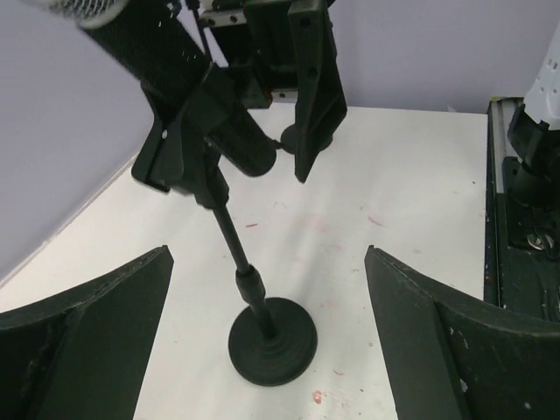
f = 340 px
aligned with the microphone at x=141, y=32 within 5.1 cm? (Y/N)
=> N
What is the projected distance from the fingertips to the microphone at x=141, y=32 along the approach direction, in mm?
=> 90 mm or so.
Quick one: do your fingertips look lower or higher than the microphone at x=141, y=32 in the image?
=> The fingertips are lower in the image.
